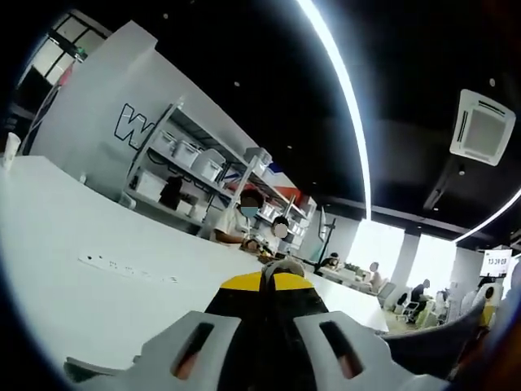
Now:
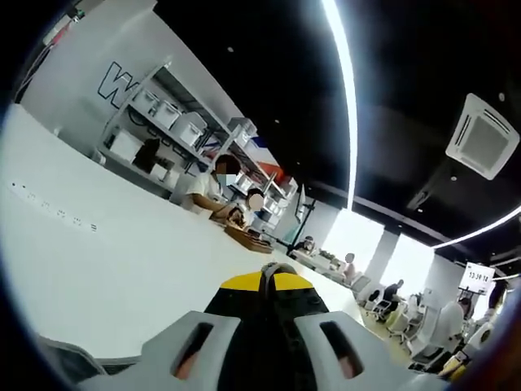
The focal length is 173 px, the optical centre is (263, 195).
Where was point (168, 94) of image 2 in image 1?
[183, 133]
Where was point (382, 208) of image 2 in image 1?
[399, 213]
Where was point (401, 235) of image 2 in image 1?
[422, 235]
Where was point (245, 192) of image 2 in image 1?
[270, 220]
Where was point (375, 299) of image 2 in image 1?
[403, 302]
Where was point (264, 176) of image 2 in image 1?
[283, 200]
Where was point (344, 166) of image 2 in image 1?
[358, 179]
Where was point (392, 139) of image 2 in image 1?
[399, 146]
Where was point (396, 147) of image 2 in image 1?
[404, 152]
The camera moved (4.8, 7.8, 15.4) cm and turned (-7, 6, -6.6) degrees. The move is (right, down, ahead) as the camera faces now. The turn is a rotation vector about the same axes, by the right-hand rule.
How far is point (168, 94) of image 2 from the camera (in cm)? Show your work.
Same point in image 1: (183, 133)
Lens distortion: too large to triangulate
Depth by eye ≈ 187.0 cm
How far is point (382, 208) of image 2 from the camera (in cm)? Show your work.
Same point in image 1: (399, 213)
Lens distortion: too large to triangulate
Depth by eye ≈ 418.6 cm
